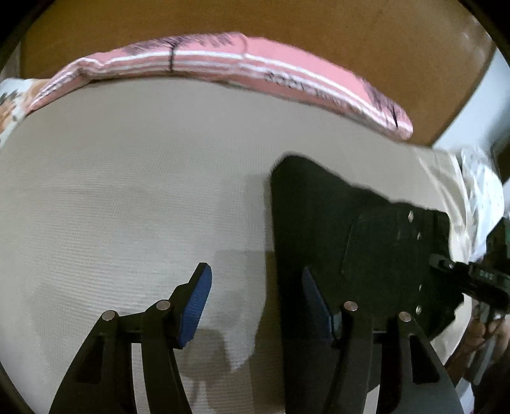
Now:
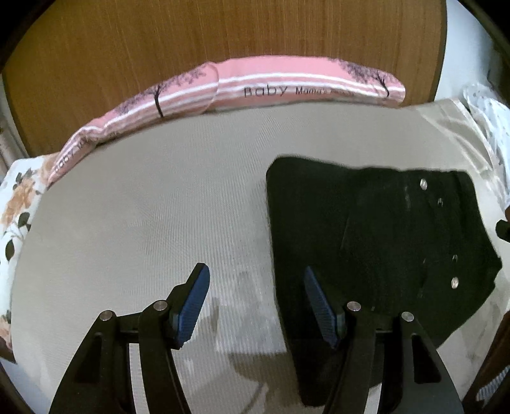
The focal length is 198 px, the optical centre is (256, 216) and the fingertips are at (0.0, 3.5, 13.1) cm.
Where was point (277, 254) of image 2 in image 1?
[279, 253]
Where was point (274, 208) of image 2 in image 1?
[280, 205]
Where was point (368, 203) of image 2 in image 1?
[368, 220]
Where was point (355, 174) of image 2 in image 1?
[356, 191]
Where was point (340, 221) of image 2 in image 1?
[341, 232]
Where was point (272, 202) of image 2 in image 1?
[277, 198]
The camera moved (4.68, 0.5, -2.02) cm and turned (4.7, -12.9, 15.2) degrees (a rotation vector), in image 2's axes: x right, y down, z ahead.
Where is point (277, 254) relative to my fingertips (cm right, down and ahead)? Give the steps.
Match in image 1: (279, 253)
Lens distortion: small
With the camera's turn undone = (279, 253) rotated by (-4.7, 12.9, -15.2) degrees = (339, 259)
Disparity in x = 339 − 277 = 62 px
Pixels from centre = 339 − 256 = 83 px
Depth = (focal length × move right − pixels from centre × move ahead) ÷ disparity = (198 × 4.68 − 83 × (-2.02)) ÷ 62 = (926.64 − (-167.66)) ÷ 62 = 1094.3 ÷ 62 = 17.6 cm
Right of the camera = (x − centre x) × depth ÷ focal length = (277 − 256) × 17.6 ÷ 198 = 1.9 cm
Down from the camera = (y − centre y) × depth ÷ focal length = (254 − 216) × 17.6 ÷ 198 = 3.4 cm
Offset = (right, down, depth) − fingertips = (1.9, 3.4, 17.6) − (0.0, 3.5, 13.1) = (1.9, -0.1, 4.5) cm
Would closing now pinch that exact spot? no
